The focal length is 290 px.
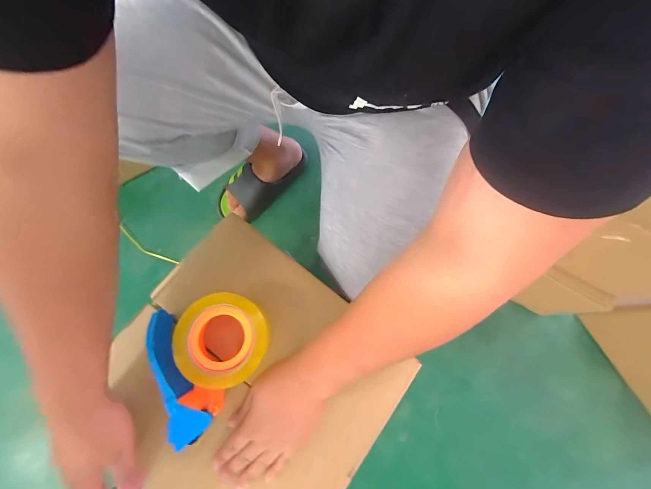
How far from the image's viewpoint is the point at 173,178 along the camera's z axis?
75.5 centimetres

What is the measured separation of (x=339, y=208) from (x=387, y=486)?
2.012ft

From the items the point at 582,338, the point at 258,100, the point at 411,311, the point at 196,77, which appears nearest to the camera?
the point at 411,311

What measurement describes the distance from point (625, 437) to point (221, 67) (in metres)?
1.007

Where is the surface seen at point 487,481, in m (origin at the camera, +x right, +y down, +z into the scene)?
(0.340, 0.497, 0.606)

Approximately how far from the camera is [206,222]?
31.81 inches

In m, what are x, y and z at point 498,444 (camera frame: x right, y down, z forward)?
(0.372, 0.430, 0.621)

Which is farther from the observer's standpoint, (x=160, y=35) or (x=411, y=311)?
(x=160, y=35)

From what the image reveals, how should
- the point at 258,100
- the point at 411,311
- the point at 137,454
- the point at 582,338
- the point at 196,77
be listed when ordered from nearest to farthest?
1. the point at 411,311
2. the point at 137,454
3. the point at 196,77
4. the point at 258,100
5. the point at 582,338

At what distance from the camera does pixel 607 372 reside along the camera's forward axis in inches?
25.42

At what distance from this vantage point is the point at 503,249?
0.206m

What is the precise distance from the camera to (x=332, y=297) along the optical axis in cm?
40.8

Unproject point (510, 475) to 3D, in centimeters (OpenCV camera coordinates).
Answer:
(38.2, 47.7, 59.7)

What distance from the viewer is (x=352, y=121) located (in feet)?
1.366

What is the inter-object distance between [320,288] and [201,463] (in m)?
0.260

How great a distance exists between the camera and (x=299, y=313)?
16.15 inches

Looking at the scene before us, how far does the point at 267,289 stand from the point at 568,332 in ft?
2.404

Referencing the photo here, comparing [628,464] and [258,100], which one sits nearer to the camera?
[258,100]

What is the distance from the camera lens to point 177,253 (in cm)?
75.7

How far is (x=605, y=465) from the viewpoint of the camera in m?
0.560

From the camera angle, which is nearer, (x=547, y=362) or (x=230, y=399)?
(x=230, y=399)

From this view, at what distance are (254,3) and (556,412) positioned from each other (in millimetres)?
869

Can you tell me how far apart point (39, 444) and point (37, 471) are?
77 millimetres
